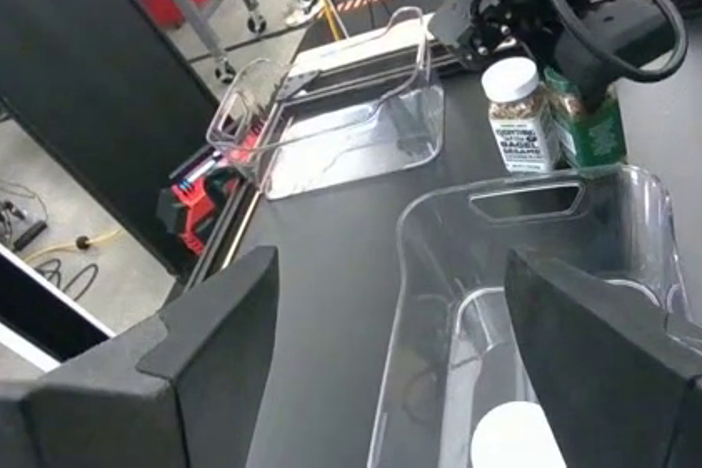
Suppose two copies of the lid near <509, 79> slid sideways at the same speed in opposite directions. Which way, right or left, is the one that exits the photo first going?
right
Would the horizontal pixel coordinate of the centre be smaller than that of the lid?
yes
Suppose the lens faces north horizontally: is the green-lidded spice jar near <591, 132> more to the east or west of the image centre?
east
If the green-lidded spice jar near <591, 132> were pushed sideways toward the image's nearest edge, would it go right or left?
right
